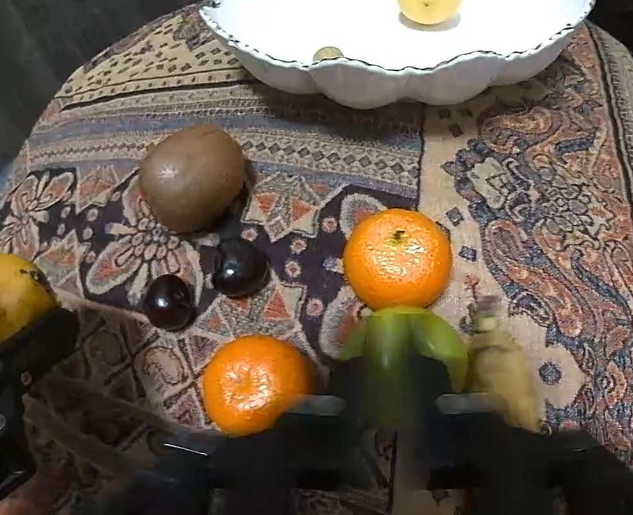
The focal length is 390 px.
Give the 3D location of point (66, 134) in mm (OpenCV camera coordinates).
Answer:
(-238, -105, 302)

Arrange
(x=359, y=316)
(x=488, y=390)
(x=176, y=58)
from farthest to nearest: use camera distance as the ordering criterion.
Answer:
(x=176, y=58) > (x=359, y=316) > (x=488, y=390)

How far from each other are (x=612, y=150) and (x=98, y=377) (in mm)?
340

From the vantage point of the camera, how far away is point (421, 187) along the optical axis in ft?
0.688

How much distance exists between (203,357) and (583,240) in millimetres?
204

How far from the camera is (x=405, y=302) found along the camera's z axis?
159mm

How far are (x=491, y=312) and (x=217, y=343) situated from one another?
0.131 metres

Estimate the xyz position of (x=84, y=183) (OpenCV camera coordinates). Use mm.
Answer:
(-182, -51, 264)

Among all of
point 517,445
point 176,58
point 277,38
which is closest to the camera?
point 517,445

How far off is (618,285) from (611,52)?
0.231 metres

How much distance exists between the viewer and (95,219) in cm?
24.4

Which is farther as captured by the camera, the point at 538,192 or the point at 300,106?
the point at 300,106

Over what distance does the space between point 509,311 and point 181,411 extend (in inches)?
6.47

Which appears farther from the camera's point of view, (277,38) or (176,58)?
(176,58)

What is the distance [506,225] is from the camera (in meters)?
0.188

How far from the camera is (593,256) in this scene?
0.167 metres

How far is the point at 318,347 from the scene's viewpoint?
18.1 centimetres

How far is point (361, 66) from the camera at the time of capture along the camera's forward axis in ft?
0.540

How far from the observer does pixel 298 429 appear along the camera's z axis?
0.083 metres

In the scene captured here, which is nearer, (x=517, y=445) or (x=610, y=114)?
(x=517, y=445)

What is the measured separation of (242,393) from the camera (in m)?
0.144

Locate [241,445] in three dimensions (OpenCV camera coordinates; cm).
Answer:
(-1.7, 3.9, 7.5)
